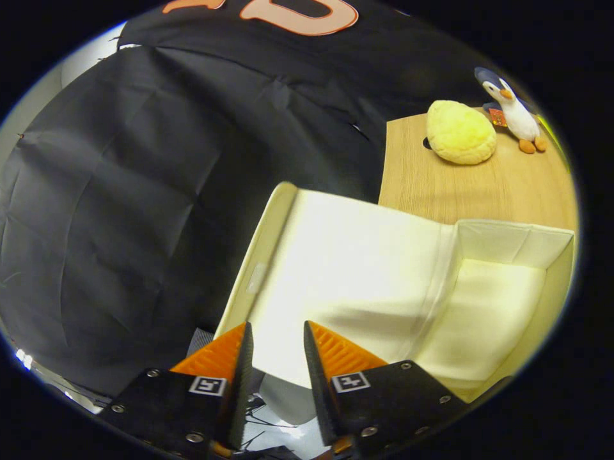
Of pixel (x=348, y=174) and pixel (x=125, y=191), which has the smaller depth?
Options: pixel (x=348, y=174) | pixel (x=125, y=191)
Answer:
pixel (x=125, y=191)
Okay, pixel (x=241, y=143) versus pixel (x=104, y=233): which one's closer to the camera?
Options: pixel (x=104, y=233) | pixel (x=241, y=143)
Answer:
pixel (x=104, y=233)
So how much further back is pixel (x=282, y=177) than pixel (x=188, y=110), then?
Options: 12.8 centimeters | 25.1 centimeters
Answer:
25.1 centimeters
More than 50 centimeters between the camera and pixel (x=332, y=96)?
Options: Yes | No
Answer:
Yes
